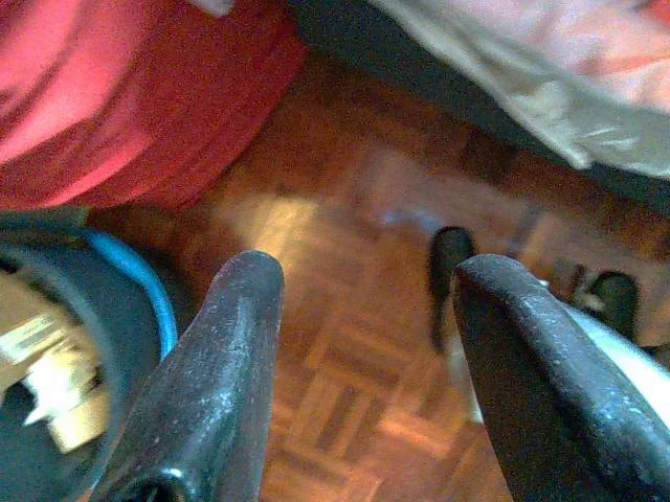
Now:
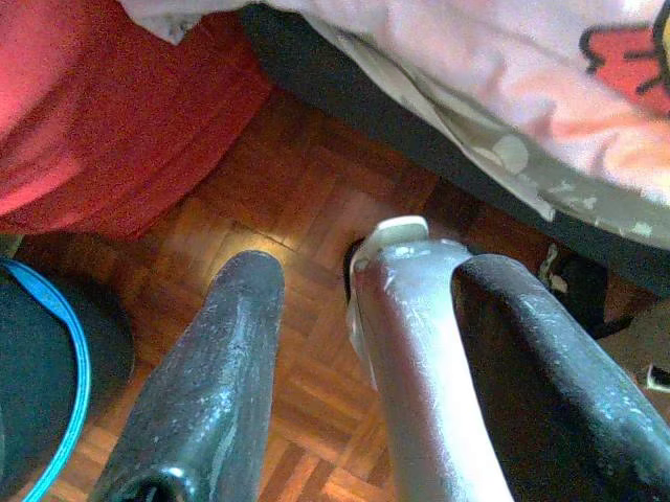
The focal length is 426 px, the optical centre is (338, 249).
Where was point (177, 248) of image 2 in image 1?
[227, 213]
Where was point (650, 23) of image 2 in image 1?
out of view
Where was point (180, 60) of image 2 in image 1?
[225, 32]
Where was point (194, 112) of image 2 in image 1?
[238, 82]
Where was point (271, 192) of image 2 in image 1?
[311, 154]
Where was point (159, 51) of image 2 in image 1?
[207, 26]
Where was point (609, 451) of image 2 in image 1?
on the gripper
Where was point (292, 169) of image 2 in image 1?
[330, 130]
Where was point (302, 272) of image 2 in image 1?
[345, 228]
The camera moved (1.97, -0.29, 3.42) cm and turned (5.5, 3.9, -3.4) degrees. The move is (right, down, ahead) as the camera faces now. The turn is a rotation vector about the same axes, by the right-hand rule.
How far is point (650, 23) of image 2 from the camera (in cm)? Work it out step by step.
In image 1: out of view, so can't triangulate
Depth ≈ 17.9 cm
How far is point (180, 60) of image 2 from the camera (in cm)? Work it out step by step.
In image 1: (225, 32)
Lens distortion: small
Without the rotation = (225, 32) rotated by (-5.5, -3.9, 3.4) degrees = (211, 71)
Disparity in x = 211 − 180 = 31 px
Pixels from centre = 211 − 338 = -127 px
Depth = (focal length × move right − pixels from centre × move ahead) / disparity = (426 × 1.97 − (-127) × 3.42) / 31 = (839.22 − (-434.34)) / 31 = 1273.56 / 31 = 41.1 cm
